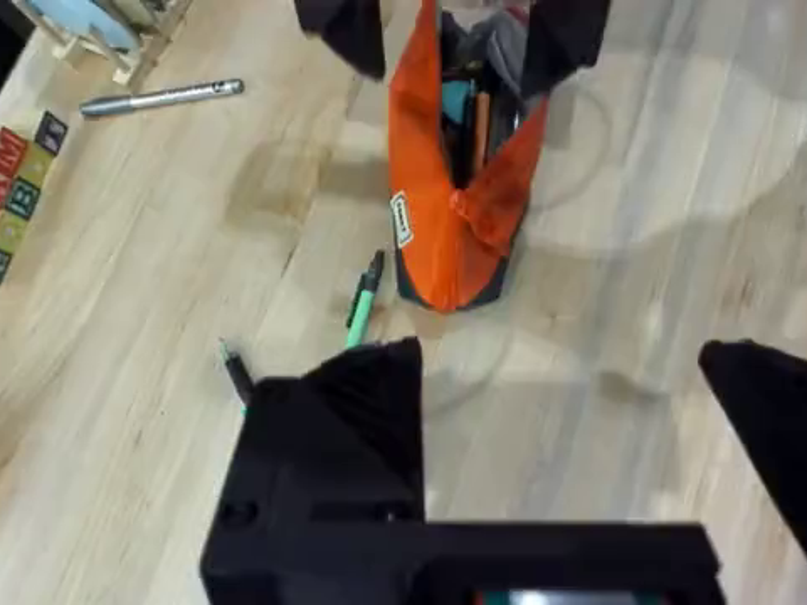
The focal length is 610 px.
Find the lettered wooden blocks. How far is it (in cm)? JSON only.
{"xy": [5, 192], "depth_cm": 48.8}
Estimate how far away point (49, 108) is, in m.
0.541
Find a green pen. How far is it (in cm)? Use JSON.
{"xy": [365, 301], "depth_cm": 46.4}
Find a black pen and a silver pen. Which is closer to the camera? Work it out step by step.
Black pen: at (236, 370), depth ≈ 46.4 cm
Silver pen: at (160, 101), depth ≈ 52.6 cm
Compare the depths: 46.4 < 52.6
Closer: black pen
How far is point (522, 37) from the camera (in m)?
0.435
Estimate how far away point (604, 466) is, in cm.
42.9
